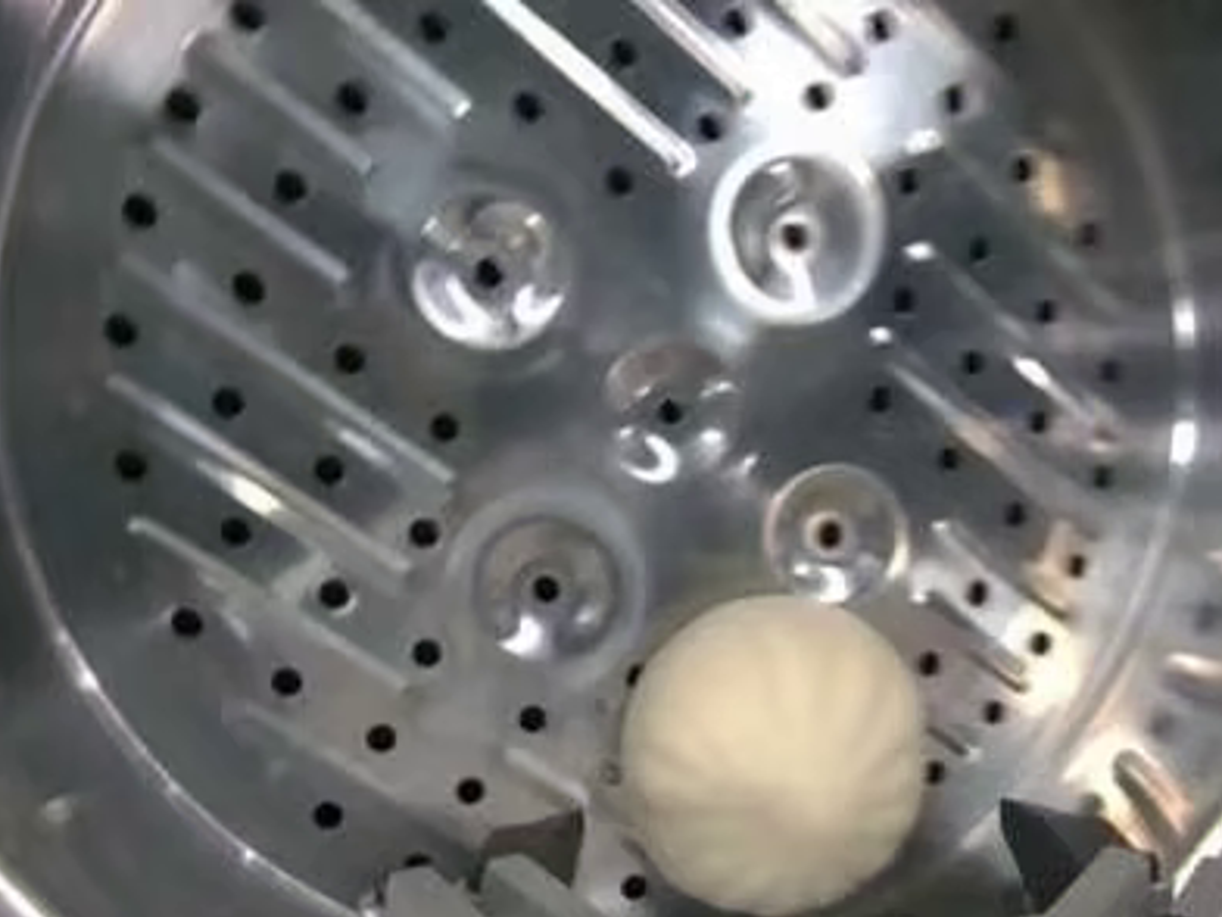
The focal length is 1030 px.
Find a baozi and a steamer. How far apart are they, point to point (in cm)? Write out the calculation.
Baozi: at (768, 759), depth: about 22.0 cm
Steamer: at (310, 375), depth: about 22.4 cm
Gap in the image plane: about 13.0 cm
Depth gap = 22.4 - 22.0 = 0.4 cm
Total distance = sqrt(gap in the image plane^2 + depth gap^2) = sqrt(13.0^2 + 0.4^2) = 13.0 cm
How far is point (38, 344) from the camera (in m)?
0.207
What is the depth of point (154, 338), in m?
0.216
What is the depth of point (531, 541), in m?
0.241
